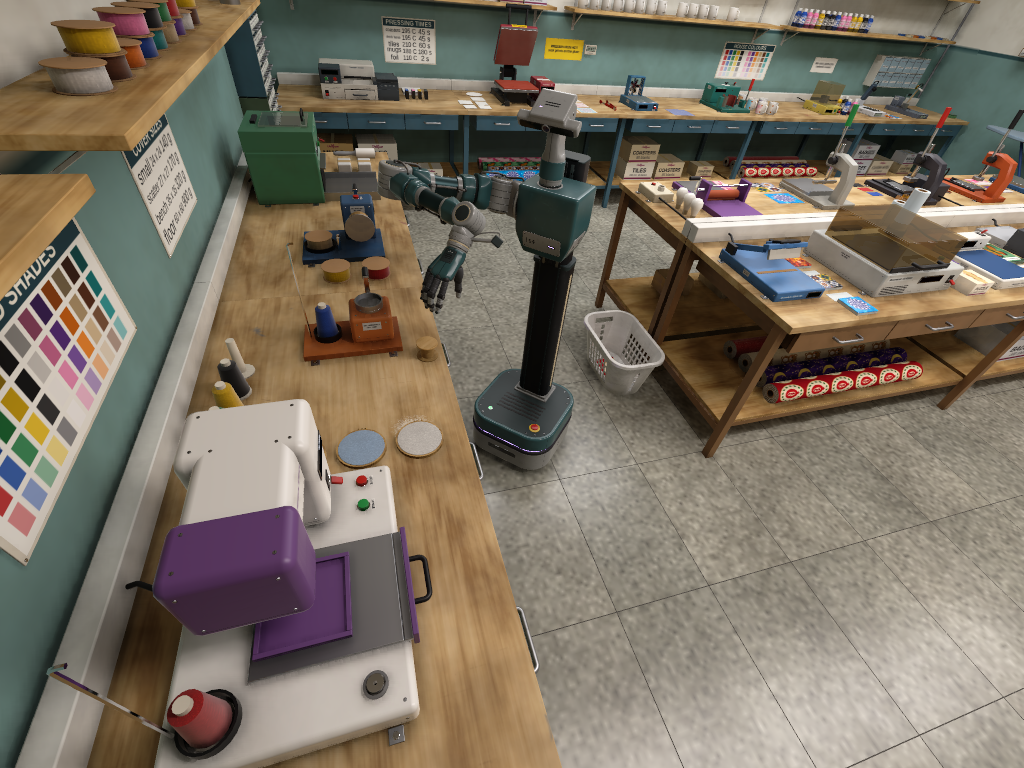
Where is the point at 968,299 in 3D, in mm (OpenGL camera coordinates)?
(1949, 361, -1982)

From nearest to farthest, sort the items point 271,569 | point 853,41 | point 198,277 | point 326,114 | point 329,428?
point 271,569 → point 329,428 → point 198,277 → point 326,114 → point 853,41

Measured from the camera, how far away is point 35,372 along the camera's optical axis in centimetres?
75.8

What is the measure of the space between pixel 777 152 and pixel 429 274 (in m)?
5.904

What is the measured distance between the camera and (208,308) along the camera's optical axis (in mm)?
1414

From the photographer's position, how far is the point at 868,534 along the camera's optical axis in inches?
80.40

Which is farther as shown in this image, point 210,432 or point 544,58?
point 544,58

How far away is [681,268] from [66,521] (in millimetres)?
2311

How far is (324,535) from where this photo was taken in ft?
2.951

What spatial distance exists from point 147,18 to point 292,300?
75.3 cm

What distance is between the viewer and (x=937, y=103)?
5305 millimetres

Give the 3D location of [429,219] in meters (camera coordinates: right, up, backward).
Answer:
(-0.710, 1.416, -3.996)

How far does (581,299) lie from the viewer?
3260 mm

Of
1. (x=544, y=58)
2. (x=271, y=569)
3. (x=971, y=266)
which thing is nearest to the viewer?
(x=271, y=569)

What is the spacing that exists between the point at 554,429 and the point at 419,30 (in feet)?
11.884

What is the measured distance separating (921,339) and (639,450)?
80.67 inches

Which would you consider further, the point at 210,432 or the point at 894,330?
the point at 894,330

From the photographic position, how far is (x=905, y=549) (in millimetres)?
2002

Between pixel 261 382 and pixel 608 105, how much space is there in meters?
3.982

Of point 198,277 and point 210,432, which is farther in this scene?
point 198,277

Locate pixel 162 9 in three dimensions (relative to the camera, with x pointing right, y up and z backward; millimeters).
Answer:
(-839, 899, -1115)

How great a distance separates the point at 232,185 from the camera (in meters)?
2.016

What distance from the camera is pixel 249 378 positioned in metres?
1.276
